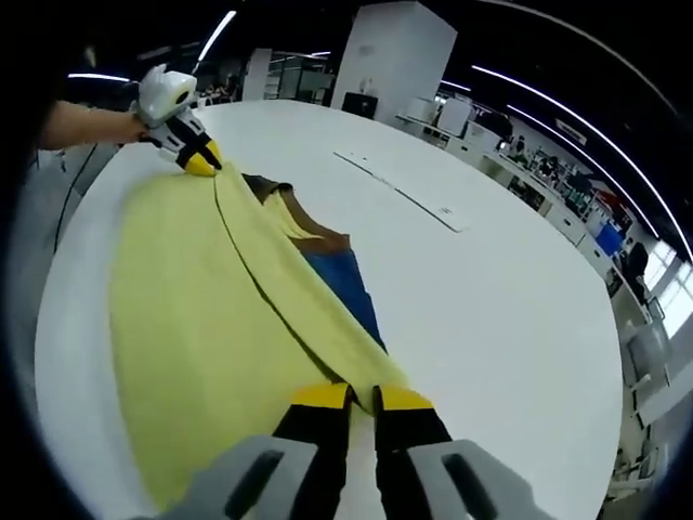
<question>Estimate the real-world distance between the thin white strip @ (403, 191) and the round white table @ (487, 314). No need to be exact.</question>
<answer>24cm</answer>
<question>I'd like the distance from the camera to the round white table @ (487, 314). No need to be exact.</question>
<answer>20cm</answer>
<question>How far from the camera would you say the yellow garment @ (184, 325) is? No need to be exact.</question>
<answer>11cm</answer>
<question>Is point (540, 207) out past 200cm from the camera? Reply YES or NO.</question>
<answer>YES</answer>
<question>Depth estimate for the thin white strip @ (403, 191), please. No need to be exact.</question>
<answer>35cm</answer>
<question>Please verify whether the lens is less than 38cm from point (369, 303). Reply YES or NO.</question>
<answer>YES</answer>
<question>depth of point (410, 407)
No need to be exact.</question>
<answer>8cm</answer>
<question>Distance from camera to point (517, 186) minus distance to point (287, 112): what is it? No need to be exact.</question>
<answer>270cm</answer>
